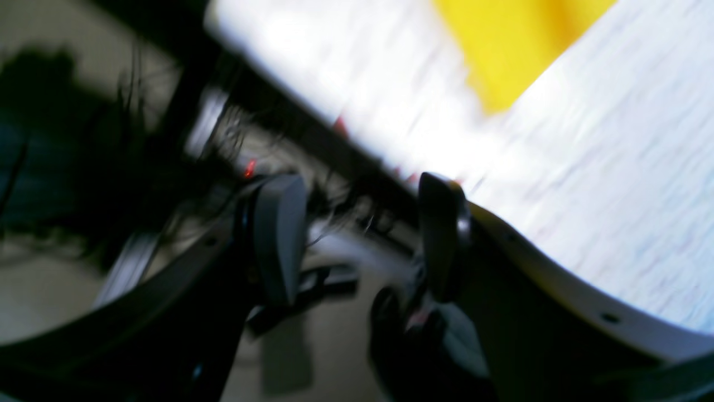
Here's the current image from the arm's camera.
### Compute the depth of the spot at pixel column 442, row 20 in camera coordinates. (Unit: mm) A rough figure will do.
209mm

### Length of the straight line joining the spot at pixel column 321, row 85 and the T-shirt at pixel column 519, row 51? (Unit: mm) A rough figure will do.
150mm

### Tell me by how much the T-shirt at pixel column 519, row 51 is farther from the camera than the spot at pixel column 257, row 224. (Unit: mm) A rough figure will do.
143mm

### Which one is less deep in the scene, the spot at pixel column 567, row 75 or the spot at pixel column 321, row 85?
The spot at pixel column 321, row 85

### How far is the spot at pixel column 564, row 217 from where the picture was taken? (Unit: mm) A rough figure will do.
244mm

